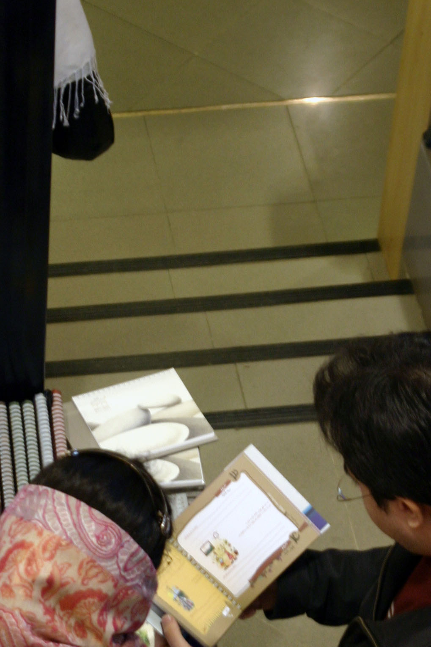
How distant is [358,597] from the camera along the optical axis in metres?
2.20

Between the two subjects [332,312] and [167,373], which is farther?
[332,312]

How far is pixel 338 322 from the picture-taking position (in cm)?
437

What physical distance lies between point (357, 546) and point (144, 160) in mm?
1970

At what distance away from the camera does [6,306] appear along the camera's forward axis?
8.03ft

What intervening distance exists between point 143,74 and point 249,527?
3.33m

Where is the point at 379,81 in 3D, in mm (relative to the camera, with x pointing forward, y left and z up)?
(5248, -703, 1041)

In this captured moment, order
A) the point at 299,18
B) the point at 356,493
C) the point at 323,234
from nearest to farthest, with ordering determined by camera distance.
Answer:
the point at 356,493 < the point at 323,234 < the point at 299,18

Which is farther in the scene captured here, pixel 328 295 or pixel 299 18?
pixel 299 18

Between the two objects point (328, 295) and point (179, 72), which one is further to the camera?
point (179, 72)

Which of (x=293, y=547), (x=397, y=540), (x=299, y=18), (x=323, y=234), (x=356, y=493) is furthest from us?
(x=299, y=18)

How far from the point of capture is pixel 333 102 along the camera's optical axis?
516 centimetres

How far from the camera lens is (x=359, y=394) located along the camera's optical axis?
1632 mm

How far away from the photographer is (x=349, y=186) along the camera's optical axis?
4842 millimetres

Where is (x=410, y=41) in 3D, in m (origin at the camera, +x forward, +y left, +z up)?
(4.28, -0.68, 0.99)

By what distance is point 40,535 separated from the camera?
1.50 metres

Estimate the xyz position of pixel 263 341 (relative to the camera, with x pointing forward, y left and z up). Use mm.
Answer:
(4301, -170, -64)

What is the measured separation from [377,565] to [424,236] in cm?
223

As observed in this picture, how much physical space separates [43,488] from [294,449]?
2.45 meters

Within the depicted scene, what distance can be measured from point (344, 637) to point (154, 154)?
334cm

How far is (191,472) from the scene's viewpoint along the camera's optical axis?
2.66 m

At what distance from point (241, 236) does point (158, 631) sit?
2.51 meters

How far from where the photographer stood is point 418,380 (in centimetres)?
161
